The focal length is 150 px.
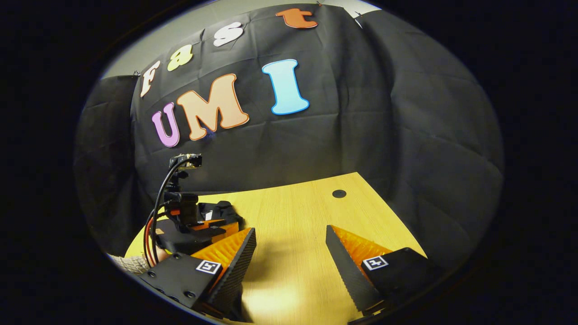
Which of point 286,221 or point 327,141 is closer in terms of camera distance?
point 286,221

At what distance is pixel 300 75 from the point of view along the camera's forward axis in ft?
1.69

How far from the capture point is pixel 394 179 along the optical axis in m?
0.71

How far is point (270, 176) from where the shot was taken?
2.428 feet

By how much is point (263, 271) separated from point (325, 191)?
0.39m

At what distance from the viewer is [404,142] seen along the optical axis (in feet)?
1.85

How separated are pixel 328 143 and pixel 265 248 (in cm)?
54.6

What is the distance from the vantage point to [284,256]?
1.062ft

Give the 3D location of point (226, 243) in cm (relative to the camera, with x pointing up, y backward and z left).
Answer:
(-6.7, -11.2, 5.2)

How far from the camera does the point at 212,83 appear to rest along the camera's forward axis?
0.54m

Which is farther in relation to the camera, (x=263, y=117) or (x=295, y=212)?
(x=263, y=117)

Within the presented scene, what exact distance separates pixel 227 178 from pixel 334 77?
785 millimetres

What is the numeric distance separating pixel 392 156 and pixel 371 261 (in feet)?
2.63

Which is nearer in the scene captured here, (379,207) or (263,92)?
(379,207)

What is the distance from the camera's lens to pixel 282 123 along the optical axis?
0.63 meters

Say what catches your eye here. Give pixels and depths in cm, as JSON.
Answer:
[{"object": "garment", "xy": [221, 210], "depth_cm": 51.5}]

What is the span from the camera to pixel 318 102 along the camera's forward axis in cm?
56.7

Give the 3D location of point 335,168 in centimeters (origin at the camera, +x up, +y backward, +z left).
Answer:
(4.6, -69.7, -24.0)
